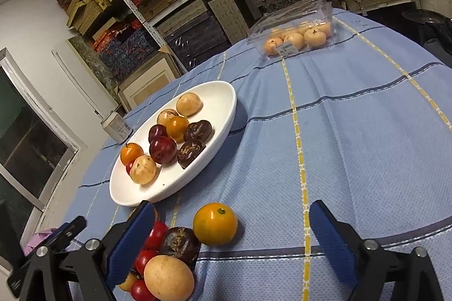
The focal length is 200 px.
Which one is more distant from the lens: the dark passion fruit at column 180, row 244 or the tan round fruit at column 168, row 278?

dark passion fruit

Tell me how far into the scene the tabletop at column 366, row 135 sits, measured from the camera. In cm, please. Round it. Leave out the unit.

16

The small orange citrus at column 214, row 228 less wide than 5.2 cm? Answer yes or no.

yes

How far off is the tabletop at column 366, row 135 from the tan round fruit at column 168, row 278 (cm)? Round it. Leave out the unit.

21

